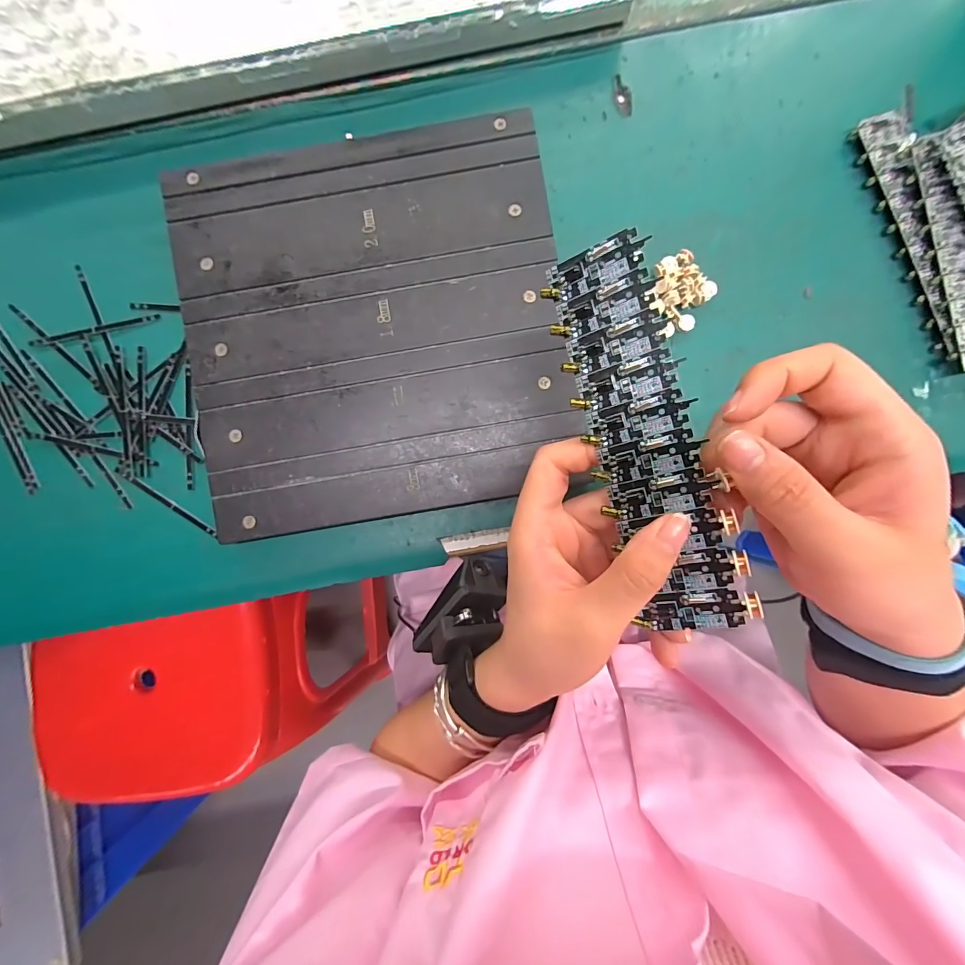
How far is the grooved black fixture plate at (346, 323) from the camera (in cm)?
25.1
